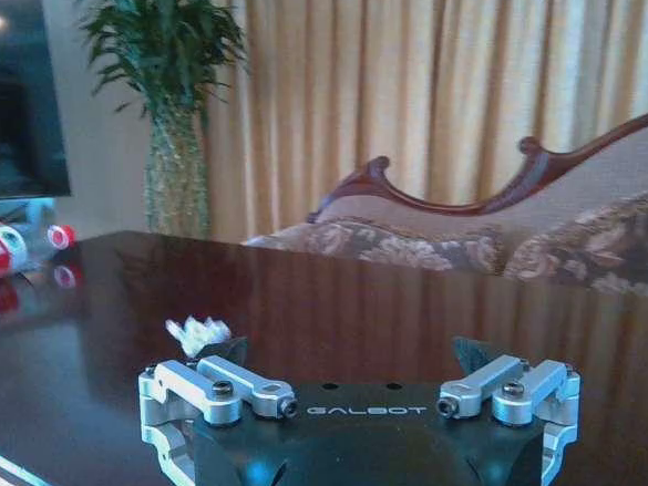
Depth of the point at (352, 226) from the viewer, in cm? Approximately 163.2 cm.
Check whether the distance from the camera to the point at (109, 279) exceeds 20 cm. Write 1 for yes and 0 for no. 1
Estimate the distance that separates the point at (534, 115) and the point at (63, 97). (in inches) Approximately 97.6 in.
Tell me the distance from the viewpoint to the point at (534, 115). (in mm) Approximately 1955 mm.
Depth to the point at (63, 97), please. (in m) Approximately 2.442 m.
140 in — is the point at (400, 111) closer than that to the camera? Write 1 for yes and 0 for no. 1
